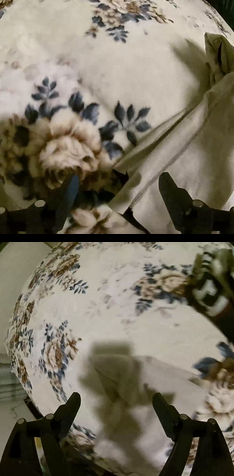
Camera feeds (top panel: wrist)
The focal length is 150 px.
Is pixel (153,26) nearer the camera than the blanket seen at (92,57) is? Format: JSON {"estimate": false}
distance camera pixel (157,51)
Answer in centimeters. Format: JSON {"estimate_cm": 20.4}
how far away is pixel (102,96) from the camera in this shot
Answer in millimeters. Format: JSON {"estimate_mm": 178}
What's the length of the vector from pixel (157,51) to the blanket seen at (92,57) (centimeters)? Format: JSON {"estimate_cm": 9.8}
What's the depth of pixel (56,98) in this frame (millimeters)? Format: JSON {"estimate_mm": 168}
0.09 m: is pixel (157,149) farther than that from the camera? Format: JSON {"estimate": true}
